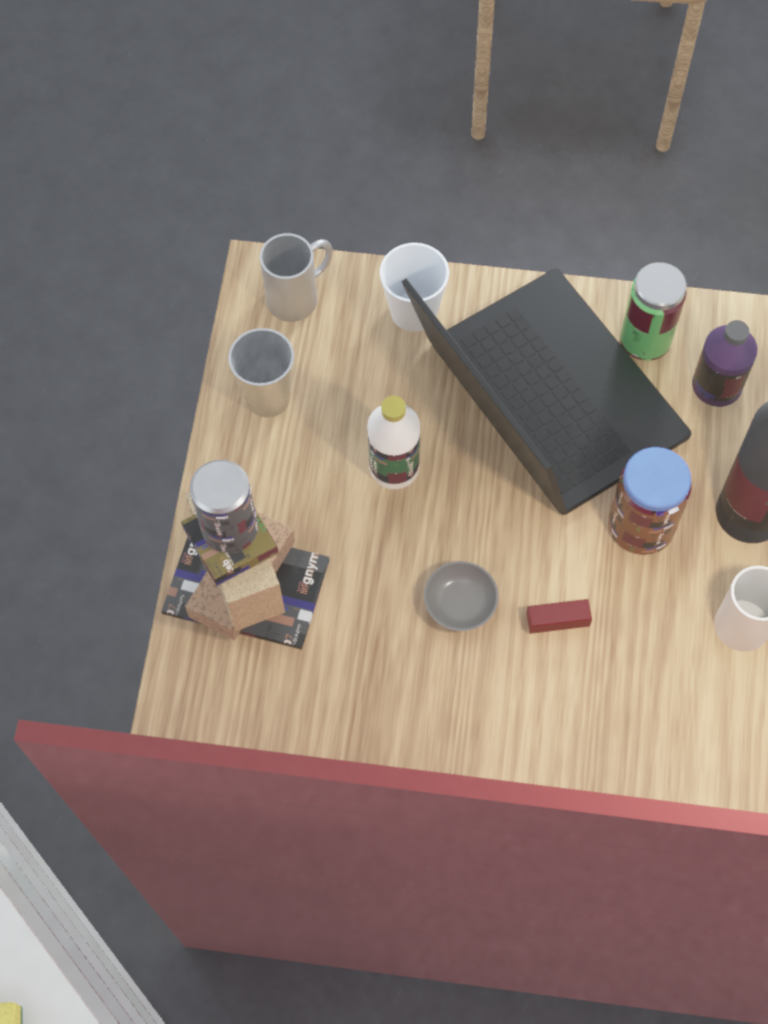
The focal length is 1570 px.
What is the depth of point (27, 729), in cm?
146.7
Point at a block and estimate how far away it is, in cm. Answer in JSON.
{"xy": [559, 616], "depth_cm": 194.9}
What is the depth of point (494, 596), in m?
1.969
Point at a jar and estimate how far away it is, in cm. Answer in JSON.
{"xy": [653, 311], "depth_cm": 201.2}
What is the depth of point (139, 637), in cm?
280.7
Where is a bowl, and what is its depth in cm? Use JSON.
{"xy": [461, 596], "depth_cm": 198.7}
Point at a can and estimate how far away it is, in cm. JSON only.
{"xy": [224, 506], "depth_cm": 172.6}
